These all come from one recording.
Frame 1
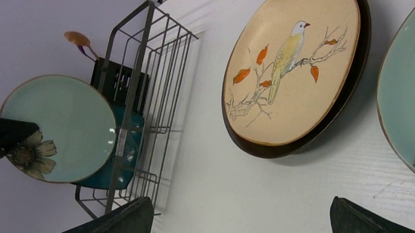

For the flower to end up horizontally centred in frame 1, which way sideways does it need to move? right
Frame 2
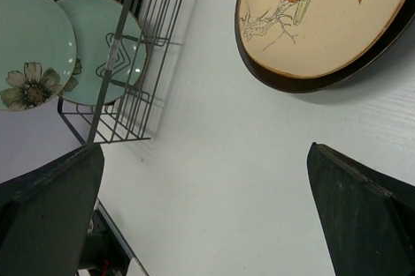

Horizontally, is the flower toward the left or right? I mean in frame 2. left
